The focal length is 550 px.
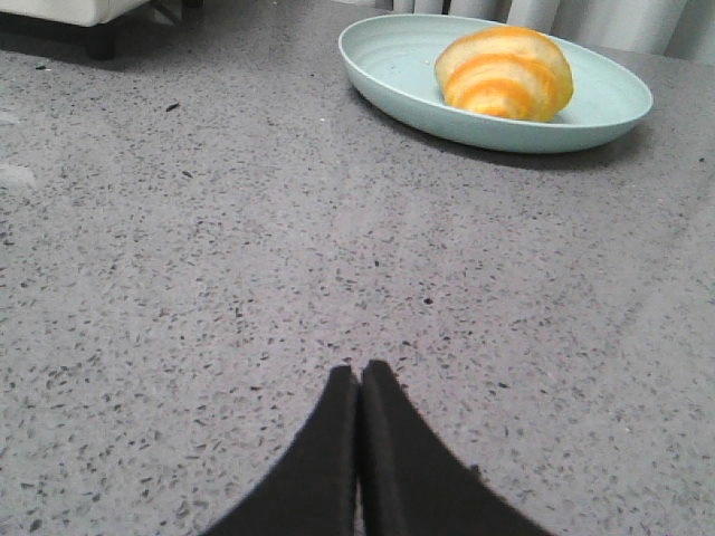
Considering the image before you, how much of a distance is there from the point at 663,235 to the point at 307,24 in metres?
0.332

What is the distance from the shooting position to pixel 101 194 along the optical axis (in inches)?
9.07

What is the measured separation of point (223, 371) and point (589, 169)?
0.774ft

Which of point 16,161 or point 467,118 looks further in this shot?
point 467,118

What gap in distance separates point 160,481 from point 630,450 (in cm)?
13.3

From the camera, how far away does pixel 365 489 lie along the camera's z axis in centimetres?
9.4

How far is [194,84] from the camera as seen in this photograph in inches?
13.09

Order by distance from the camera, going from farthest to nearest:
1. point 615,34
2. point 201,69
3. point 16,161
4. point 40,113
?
1. point 615,34
2. point 201,69
3. point 40,113
4. point 16,161

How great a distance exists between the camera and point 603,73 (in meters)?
0.389

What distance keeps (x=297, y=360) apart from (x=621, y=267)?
149 mm

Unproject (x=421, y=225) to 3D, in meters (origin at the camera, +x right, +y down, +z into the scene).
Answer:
(0.027, -0.014, 0.244)

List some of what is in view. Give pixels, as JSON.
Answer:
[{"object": "pale green plate", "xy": [392, 79]}]

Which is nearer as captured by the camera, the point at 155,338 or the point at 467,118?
the point at 155,338

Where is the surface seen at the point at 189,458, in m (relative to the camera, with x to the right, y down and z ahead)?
(-0.045, 0.053, 0.144)

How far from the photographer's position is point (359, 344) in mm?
183

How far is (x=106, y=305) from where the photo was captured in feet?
0.597

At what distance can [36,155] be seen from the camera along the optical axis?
9.73 inches

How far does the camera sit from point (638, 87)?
0.360 m
